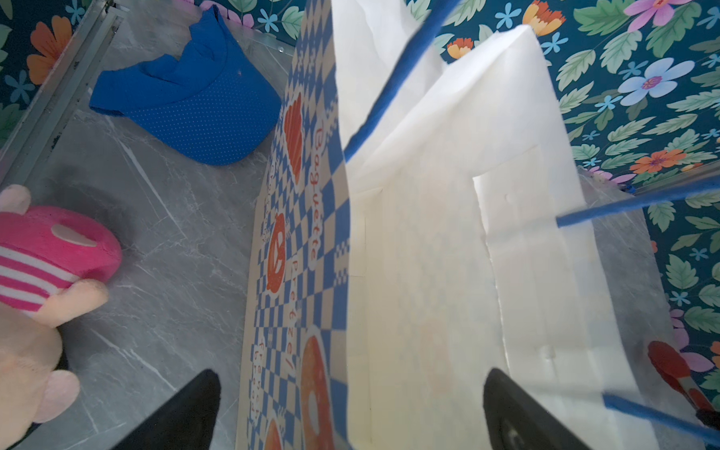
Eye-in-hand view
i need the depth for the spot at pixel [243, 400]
Around 10.2 inches.

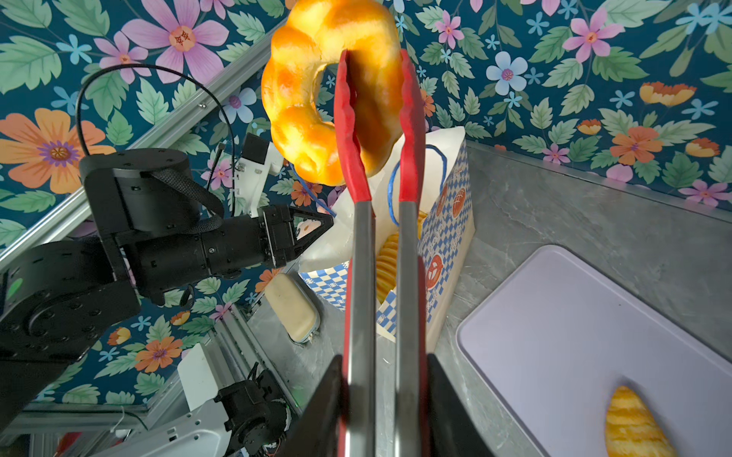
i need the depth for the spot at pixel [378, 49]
Around 4.7 inches.

